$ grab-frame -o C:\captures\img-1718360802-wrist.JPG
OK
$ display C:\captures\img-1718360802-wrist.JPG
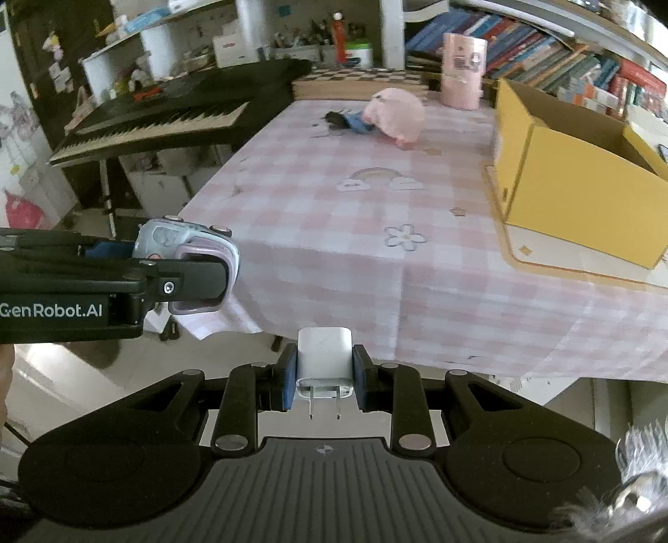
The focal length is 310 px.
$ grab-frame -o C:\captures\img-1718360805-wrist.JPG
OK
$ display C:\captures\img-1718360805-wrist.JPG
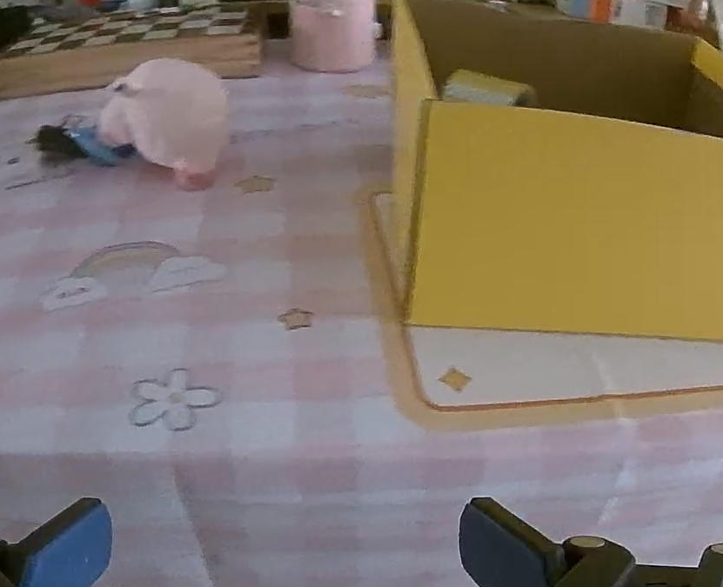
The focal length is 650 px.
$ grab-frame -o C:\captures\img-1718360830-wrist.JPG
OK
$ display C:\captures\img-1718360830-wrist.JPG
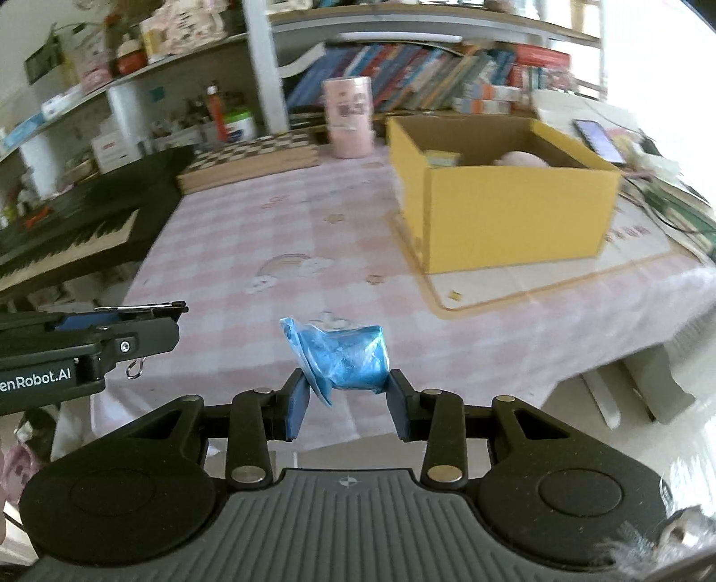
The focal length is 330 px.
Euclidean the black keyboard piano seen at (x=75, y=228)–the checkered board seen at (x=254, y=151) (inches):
17.9
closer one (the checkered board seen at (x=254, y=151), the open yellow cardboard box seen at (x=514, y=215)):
open yellow cardboard box
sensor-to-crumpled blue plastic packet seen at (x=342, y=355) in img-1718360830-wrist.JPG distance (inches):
5.3
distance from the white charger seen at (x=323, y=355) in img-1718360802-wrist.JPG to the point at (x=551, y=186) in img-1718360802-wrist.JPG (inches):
11.0
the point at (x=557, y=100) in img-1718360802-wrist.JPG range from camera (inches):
12.0
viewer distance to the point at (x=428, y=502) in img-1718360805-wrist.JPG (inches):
10.8
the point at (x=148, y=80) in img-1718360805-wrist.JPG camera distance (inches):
15.0
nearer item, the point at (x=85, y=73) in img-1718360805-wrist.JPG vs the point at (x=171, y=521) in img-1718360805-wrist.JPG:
point at (x=171, y=521) in img-1718360805-wrist.JPG
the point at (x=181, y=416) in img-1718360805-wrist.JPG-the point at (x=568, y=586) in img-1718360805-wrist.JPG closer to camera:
point at (x=568, y=586) in img-1718360805-wrist.JPG
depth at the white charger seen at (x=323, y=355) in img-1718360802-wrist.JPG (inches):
4.8
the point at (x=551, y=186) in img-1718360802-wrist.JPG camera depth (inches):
9.3
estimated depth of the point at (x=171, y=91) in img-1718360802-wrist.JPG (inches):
27.7
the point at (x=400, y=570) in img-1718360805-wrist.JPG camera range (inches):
12.3
